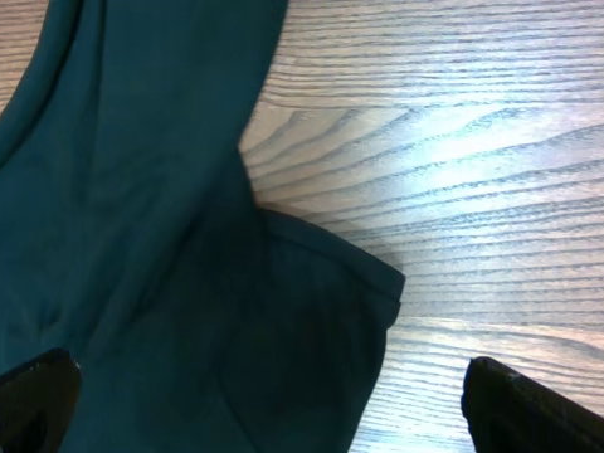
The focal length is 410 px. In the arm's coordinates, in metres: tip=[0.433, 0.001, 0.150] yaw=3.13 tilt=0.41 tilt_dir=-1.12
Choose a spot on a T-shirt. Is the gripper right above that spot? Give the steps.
T-shirt: pixel (96, 246)
Spot straight below the gripper: (318, 264)
Error right in the image ≈ -0.133 m
Error up in the image ≈ 0.008 m
Image right, in the arm's axes = (cos(yaw), sin(yaw)) = (cos(3.13), sin(3.13)) = (-1.000, 0.012)
Image up, in the arm's axes = (-sin(yaw), cos(yaw)) = (-0.012, -1.000)
Move = error right · image right + error up · image up = -0.133 · (-1.000, 0.012) + 0.008 · (-0.012, -1.000) = (0.133, -0.010) m
New position = tip + move = (0.433, 0.001) + (0.133, -0.010) = (0.566, -0.009) m
Length of the move = √(0.133² + (-0.010)²) = 0.133 m
Lined up (within 0.02 m)? 0.133 ≥ 0.02, so no
